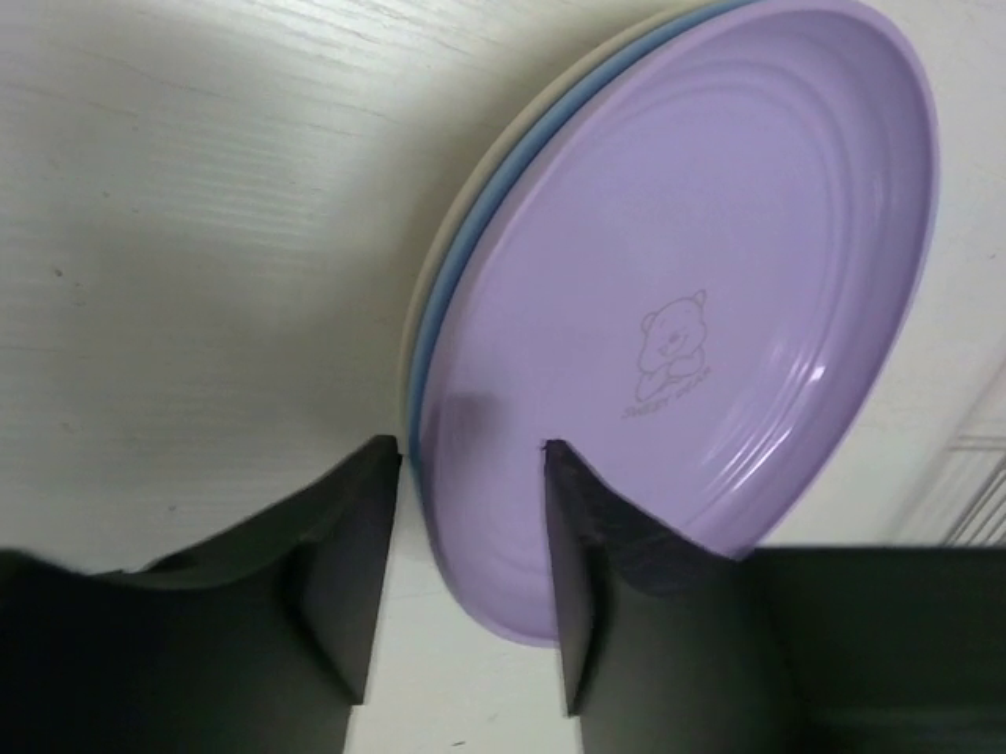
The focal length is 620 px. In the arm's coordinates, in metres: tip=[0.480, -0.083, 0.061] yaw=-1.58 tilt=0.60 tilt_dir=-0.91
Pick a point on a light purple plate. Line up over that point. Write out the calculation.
Light purple plate: pixel (682, 297)
Spot straight below the gripper: (443, 421)
Offset right in the picture ≈ 0.083 m
Offset up in the picture ≈ 0.017 m
Picture right, in the arm's axes = (cos(yaw), sin(yaw)) = (cos(-1.58), sin(-1.58)) = (-0.009, -1.000)
Picture up, in the arm's axes = (-sin(yaw), cos(yaw)) = (1.000, -0.009)
Move = offset right · picture right + offset up · picture up = 0.083 · (-0.009, -1.000) + 0.017 · (1.000, -0.009) = (0.016, -0.083) m
Target = tip + move = (0.480, -0.083) + (0.016, -0.083) = (0.496, -0.166) m
Distance to move = √(0.016² + (-0.083)²) = 0.085 m
Lined up already (within 0.02 m)? 0.085 ≥ 0.02, so no
